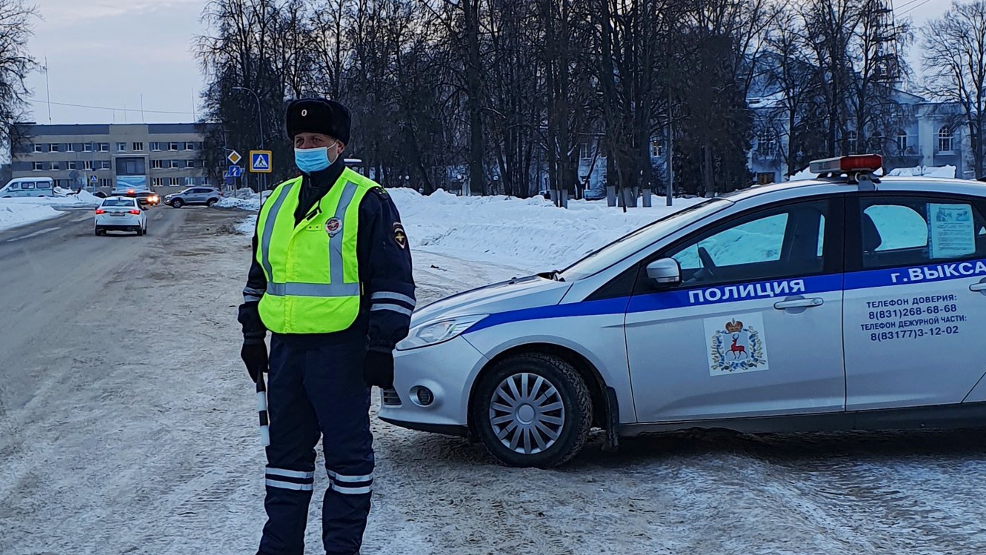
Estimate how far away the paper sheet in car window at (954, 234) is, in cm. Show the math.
Edges: (951, 203), (951, 258)
Real size ≈ 30.6 cm
Size in pixels = 258 − 203 = 55 px
Focal length ≈ 1130 px
Depth = focal length × real size / size in pixels = 1130 × 30.6 / 55 = 628.7 cm
